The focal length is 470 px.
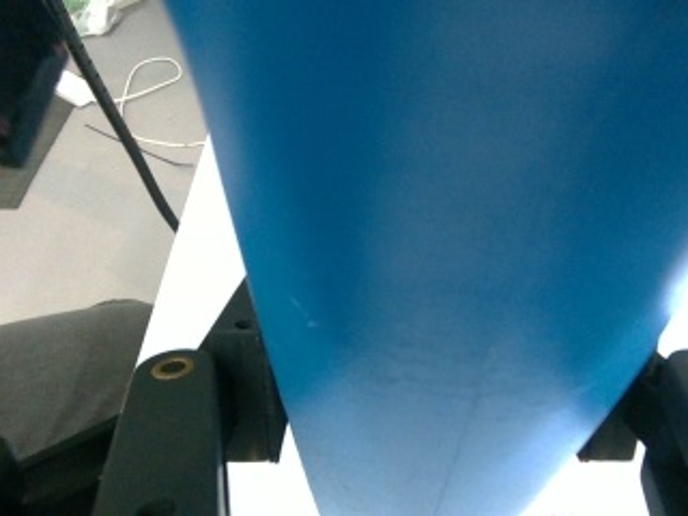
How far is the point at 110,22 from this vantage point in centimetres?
181.7

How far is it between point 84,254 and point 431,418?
1287 millimetres

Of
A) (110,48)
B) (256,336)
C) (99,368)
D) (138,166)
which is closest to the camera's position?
(256,336)

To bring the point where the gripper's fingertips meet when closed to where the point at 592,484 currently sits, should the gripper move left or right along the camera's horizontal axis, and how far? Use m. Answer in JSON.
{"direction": "right", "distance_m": 0.117}

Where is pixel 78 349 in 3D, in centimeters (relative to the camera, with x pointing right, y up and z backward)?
(-21.3, -7.3, -38.4)

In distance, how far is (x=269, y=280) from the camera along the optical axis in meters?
0.055

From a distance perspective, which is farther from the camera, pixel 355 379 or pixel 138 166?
pixel 138 166

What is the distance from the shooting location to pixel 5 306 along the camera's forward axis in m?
1.084

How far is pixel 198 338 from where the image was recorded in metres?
0.288

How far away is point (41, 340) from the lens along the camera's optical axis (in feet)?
1.264

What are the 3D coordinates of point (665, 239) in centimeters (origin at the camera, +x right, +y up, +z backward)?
(3.0, 0.2, -4.2)

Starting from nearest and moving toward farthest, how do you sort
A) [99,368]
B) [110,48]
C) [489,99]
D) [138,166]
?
[489,99] < [99,368] < [138,166] < [110,48]

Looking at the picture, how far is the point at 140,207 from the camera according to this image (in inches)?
50.23

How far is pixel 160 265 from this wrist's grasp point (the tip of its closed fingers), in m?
1.145

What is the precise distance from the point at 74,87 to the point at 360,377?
6.048 ft

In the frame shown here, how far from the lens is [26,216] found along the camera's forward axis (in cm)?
124.9

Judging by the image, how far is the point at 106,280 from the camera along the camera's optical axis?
1.132 meters

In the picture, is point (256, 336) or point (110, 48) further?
point (110, 48)

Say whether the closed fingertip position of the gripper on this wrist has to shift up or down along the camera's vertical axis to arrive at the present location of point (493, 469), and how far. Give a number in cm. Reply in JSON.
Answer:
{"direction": "down", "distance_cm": 2.8}

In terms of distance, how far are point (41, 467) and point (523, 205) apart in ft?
0.223

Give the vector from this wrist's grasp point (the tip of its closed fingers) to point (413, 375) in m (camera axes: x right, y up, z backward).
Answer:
(-0.006, -0.008, 0.054)

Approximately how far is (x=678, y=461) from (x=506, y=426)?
0.026m

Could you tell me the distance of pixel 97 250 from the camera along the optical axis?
118.6cm

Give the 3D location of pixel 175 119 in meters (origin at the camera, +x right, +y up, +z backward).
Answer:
(-0.533, 0.440, -1.506)

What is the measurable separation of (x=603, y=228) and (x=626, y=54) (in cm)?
1.6

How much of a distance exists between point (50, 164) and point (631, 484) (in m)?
1.560

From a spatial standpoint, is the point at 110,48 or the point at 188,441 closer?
the point at 188,441
